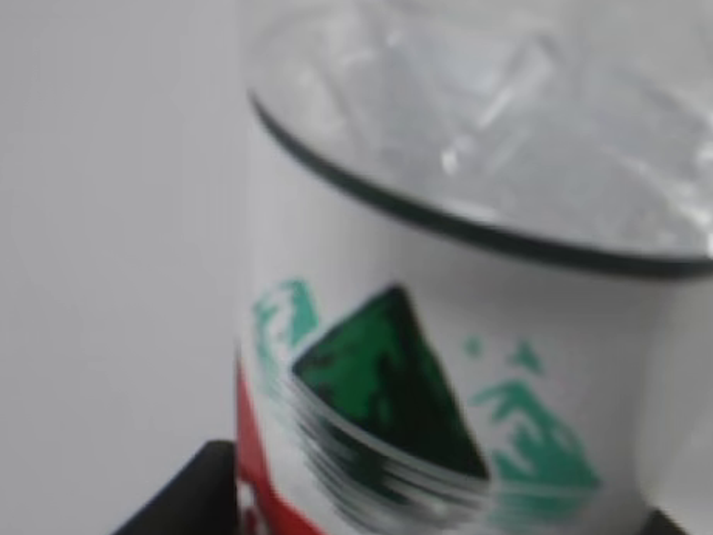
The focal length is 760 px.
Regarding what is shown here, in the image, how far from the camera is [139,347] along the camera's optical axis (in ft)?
0.983

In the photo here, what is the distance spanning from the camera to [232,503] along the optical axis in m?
0.107

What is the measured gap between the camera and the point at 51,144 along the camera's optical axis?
29.1cm

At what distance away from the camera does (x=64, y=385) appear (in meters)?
0.291

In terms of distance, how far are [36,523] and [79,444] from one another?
0.102 ft

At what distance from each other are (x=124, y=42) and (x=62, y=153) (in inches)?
1.97

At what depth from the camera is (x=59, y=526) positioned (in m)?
0.289

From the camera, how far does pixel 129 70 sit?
0.997ft

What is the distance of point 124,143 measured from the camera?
30.1cm

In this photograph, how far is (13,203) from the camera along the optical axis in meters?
0.284

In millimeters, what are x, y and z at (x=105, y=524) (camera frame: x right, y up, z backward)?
(-95, -98, -295)

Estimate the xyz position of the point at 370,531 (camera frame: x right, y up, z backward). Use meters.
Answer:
(0.001, -0.024, -0.070)

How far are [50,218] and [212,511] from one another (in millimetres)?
219

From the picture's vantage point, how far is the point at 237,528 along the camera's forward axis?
11.0cm

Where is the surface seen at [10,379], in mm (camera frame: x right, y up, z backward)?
(-125, -41, -283)

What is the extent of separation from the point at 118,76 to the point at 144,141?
0.086 ft

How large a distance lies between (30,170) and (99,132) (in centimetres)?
2.9
